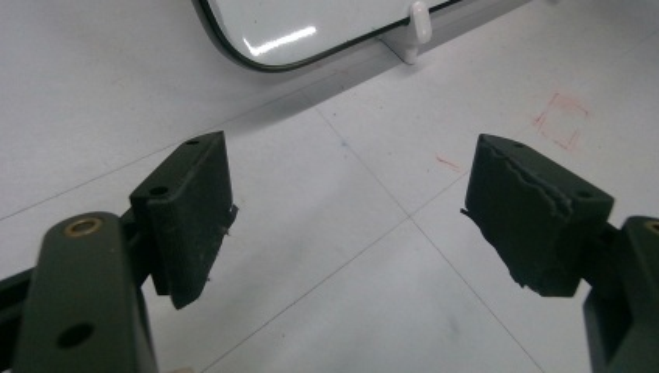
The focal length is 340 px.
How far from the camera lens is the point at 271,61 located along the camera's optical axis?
15.5 cm

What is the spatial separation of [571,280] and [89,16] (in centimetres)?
25.5

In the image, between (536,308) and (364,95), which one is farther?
(364,95)

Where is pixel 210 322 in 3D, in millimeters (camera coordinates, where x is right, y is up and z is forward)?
(-45, -51, 127)

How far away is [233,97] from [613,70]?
0.915ft

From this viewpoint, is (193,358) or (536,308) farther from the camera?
(536,308)

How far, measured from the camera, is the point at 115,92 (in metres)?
0.170

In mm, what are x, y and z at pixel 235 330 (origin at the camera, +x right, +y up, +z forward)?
(-36, -55, 128)

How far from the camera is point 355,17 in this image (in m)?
0.174

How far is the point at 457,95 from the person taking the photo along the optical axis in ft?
0.691

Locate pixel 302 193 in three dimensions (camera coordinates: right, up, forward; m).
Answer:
(-0.013, -0.003, 0.160)

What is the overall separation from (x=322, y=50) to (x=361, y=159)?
58mm

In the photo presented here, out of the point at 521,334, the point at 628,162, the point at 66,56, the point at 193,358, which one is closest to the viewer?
the point at 193,358

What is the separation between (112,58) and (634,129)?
0.326 m

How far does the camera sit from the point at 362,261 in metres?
0.149

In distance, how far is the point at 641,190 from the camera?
0.649ft

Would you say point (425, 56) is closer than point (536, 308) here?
No

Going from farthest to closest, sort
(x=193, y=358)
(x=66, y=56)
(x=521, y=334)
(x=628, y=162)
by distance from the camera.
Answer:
(x=628, y=162) > (x=66, y=56) > (x=521, y=334) > (x=193, y=358)

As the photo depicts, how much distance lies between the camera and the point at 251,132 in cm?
17.2

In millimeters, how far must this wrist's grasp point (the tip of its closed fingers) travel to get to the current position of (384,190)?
66

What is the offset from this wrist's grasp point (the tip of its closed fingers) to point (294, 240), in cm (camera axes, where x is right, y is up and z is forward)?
(-2.0, -2.8, 4.1)

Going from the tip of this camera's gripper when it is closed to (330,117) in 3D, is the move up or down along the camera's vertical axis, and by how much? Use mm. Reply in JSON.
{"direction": "up", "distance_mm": 33}

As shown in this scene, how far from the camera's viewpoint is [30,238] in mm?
131

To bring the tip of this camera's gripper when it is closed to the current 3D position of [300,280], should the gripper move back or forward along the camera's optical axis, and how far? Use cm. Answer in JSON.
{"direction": "forward", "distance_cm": 3.3}

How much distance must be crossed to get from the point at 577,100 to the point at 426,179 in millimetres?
141

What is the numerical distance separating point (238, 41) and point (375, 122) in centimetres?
8.3

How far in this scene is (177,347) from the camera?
0.122 m
